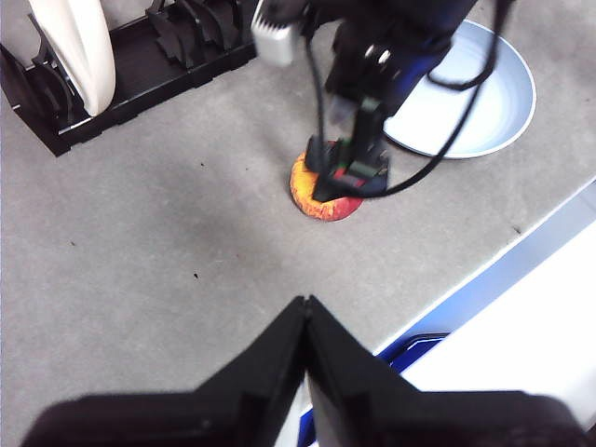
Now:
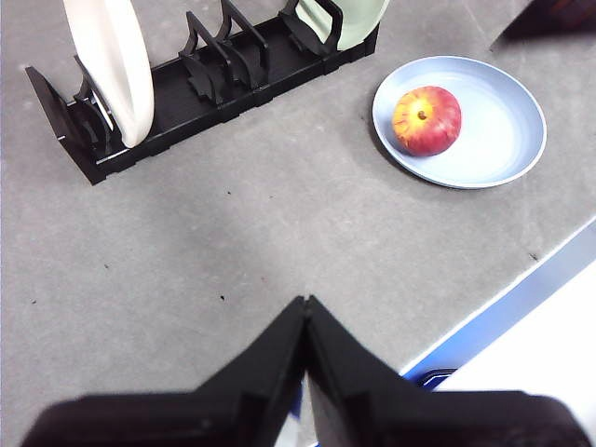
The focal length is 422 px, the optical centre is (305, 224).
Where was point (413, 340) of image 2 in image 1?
[391, 317]
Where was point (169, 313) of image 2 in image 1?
[140, 292]
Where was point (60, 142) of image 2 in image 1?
[16, 111]
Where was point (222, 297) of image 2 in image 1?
[195, 275]
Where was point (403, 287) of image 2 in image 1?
[383, 262]
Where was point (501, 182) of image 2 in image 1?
[487, 151]
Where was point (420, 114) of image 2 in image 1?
hidden
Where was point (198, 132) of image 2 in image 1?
[168, 98]
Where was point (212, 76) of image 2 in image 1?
[182, 36]
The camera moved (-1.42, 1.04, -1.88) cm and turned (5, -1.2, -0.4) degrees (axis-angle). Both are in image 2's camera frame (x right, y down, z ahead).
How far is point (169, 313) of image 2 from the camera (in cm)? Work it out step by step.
In image 1: (140, 292)
Lens distortion: small
With the camera's turn undone = (140, 292) rotated by (-5, 1.2, 0.4) degrees = (147, 329)
Parallax in x = 147 - 169 = -22 px
Pixels from centre = 147 - 305 = -158 px
Depth = (focal length * move right - pixels from centre * move ahead) / parallax = (422 * (-1.42) - (-158) * (-1.88)) / (-22) = (-599.24 - 297.04) / (-22) = -896.28 / (-22) = 40.7 cm
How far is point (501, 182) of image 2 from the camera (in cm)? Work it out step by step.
In image 1: (487, 151)
Lens distortion: small
With the camera's turn undone = (487, 151) rotated by (-5, 1.2, 0.4) degrees = (496, 189)
Parallax in y = 189 - 182 = 7 px, too small to triangulate
Depth ~ 45.6 cm
